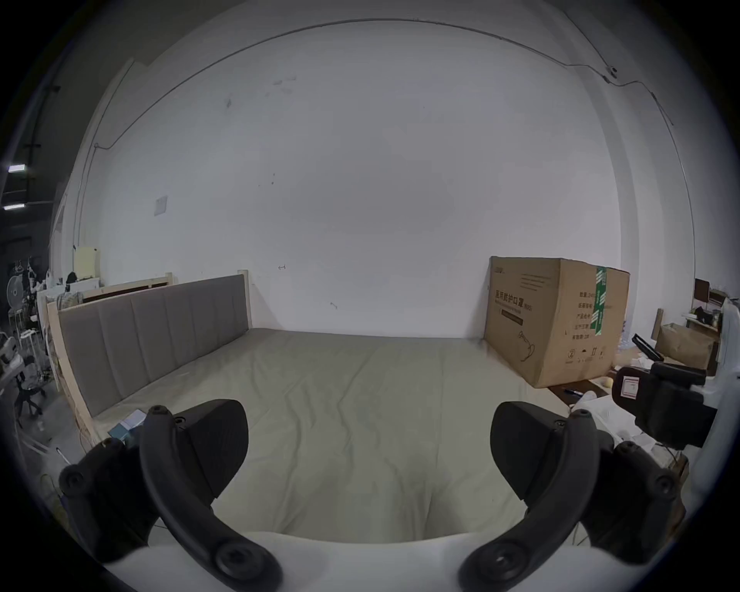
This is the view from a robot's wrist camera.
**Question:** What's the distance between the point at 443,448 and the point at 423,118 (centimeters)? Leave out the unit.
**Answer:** 162.7

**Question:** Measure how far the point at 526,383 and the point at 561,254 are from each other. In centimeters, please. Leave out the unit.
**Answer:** 99.9

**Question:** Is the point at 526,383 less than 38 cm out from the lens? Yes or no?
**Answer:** No.

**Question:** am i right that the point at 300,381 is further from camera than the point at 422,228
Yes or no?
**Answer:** No.

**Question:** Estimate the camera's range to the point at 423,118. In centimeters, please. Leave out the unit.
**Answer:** 105.3

